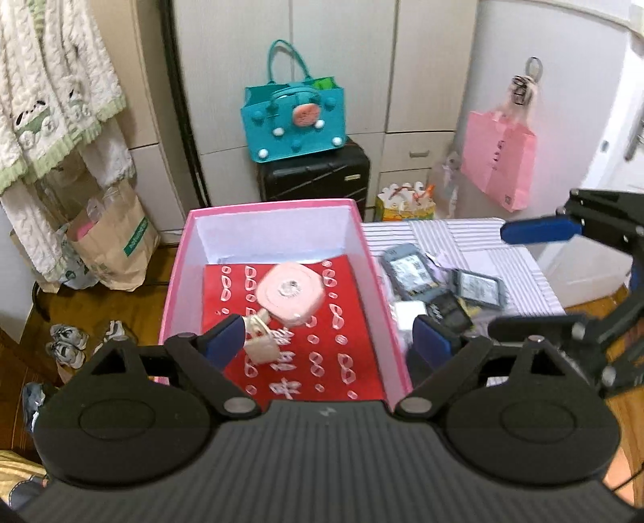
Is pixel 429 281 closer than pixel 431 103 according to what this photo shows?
Yes

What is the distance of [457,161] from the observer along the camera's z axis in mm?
1141

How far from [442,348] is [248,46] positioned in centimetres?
95.7

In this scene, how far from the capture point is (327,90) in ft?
2.51

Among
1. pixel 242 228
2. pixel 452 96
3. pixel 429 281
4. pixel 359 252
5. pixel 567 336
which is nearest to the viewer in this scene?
pixel 567 336

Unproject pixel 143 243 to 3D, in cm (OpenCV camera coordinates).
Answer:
(-69.3, -2.1, 100.0)

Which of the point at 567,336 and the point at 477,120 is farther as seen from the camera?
the point at 477,120

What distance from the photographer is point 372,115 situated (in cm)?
102.7

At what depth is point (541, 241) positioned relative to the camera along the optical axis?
162 mm

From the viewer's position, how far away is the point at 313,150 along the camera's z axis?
88.9cm

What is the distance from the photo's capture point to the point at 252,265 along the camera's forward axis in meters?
0.40

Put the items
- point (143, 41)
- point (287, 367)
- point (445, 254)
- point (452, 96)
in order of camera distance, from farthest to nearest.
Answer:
point (452, 96)
point (143, 41)
point (445, 254)
point (287, 367)

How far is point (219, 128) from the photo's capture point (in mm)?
913

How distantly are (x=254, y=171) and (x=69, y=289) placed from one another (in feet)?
3.75

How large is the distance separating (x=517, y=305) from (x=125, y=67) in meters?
1.26

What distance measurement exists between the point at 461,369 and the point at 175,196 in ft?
4.30

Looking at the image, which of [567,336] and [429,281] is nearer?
[567,336]

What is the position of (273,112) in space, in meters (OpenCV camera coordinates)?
(-0.141, -0.371, 0.758)

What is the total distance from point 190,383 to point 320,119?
2.822 ft

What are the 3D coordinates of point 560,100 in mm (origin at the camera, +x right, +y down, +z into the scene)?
(676, -426, 586)

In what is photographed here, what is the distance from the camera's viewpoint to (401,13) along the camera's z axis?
0.75 m

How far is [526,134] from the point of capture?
69.7 centimetres

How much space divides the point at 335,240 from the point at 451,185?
38.19 inches
